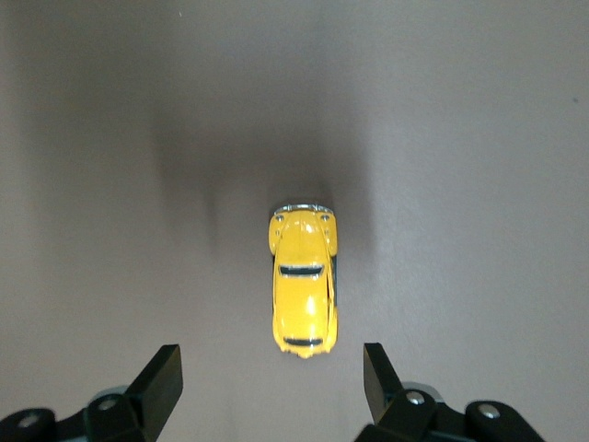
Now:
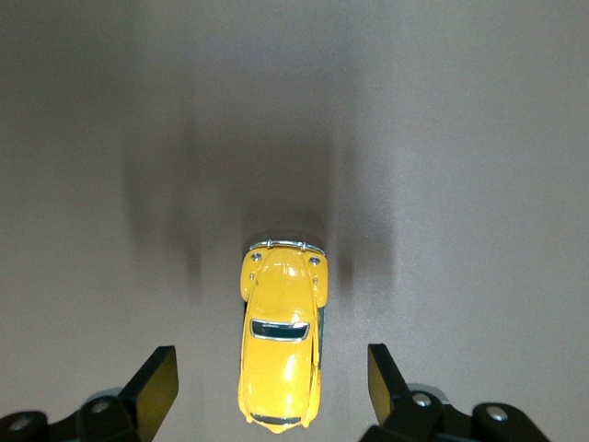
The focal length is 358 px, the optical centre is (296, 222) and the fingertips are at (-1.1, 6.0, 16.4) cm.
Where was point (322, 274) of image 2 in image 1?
[332, 227]
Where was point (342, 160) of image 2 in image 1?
[342, 138]
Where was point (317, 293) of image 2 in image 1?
[328, 242]
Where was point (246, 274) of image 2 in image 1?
[272, 232]
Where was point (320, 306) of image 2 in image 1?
[332, 254]
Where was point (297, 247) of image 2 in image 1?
[311, 209]
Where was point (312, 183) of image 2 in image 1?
[319, 158]
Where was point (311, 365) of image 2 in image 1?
[327, 297]
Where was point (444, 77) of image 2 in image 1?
[417, 66]
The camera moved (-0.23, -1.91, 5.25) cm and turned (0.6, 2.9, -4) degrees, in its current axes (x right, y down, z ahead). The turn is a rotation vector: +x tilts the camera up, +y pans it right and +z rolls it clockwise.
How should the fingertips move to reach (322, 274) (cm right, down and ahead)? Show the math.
Match in image 1: (332, 227)
Lens distortion: small
Without the rotation = (332, 227) rotated by (-0.6, -2.9, 4) degrees = (313, 233)
Disparity in y = 233 - 274 = -41 px
Pixels from centre = 233 - 222 = 11 px
Depth = (focal length * move down - pixels from centre * move ahead) / disparity = (358 * (-1.91) - 11 * 5.25) / (-41) = (-683.78 - 57.75) / (-41) = -741.53 / (-41) = 18.1 cm
Right of the camera = (x - centre x) * depth / focal length = (322 - 296) * 18.1 / 358 = 1.3 cm
Down from the camera = (y - centre y) * depth / focal length = (274 - 222) * 18.1 / 358 = 2.6 cm
From the fingertips = (right, down, depth) - fingertips = (1.3, 2.6, 18.1) - (-1.1, 6.0, 16.4) = (2.4, -3.4, 1.7) cm
Would the fingertips close on that exact spot? no
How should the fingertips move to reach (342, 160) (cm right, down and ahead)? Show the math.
Match in image 1: (342, 138)
Lens distortion: small
Without the rotation = (342, 138) rotated by (-0.6, -2.9, 4) degrees = (329, 145)
Disparity in y = 145 - 160 = -15 px
Pixels from centre = 145 - 222 = -77 px
Depth = (focal length * move down - pixels from centre * move ahead) / disparity = (358 * (-1.91) - (-77) * 5.25) / (-15) = (-683.78 - (-404.25)) / (-15) = -279.53 / (-15) = 18.6 cm
Right of the camera = (x - centre x) * depth / focal length = (342 - 296) * 18.6 / 358 = 2.4 cm
Down from the camera = (y - centre y) * depth / focal length = (160 - 222) * 18.6 / 358 = -3.2 cm
From the fingertips = (right, down, depth) - fingertips = (2.4, -3.2, 18.6) - (-1.1, 6.0, 16.4) = (3.5, -9.2, 2.2) cm
Would the fingertips close on that exact spot? no
